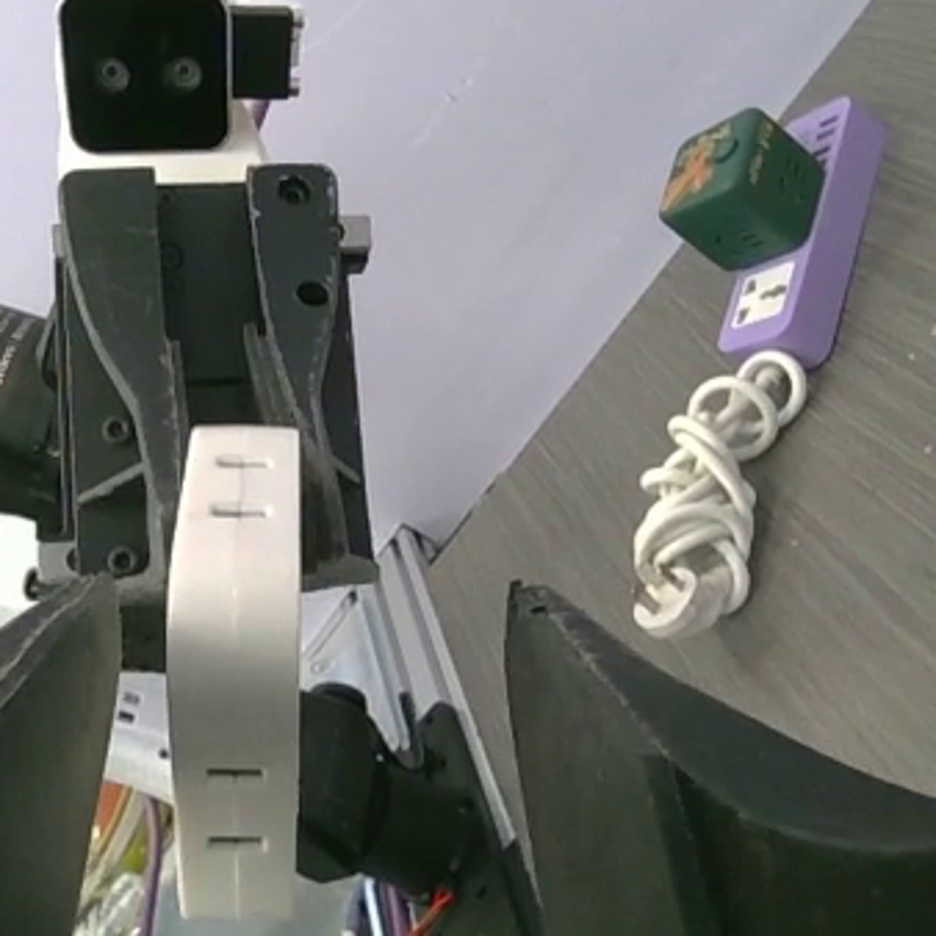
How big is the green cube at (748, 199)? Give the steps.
Actual size ≈ 7.8 cm
Endpoints: (690, 141), (794, 244)
Apparent size = √((794 − 690)² + (244 − 141)²) = 146 px
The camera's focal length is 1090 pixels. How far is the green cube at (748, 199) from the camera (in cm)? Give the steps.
Depth = focal length × actual size ÷ apparent size = 1090 × 7.8 ÷ 146 = 58.2 cm
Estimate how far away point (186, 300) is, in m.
0.259
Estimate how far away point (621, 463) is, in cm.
66.3
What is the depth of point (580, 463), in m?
0.703
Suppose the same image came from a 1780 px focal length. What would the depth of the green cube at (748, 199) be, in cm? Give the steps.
Depth = focal length × actual size ÷ apparent size = 1780 × 7.8 ÷ 146 = 95.1 cm
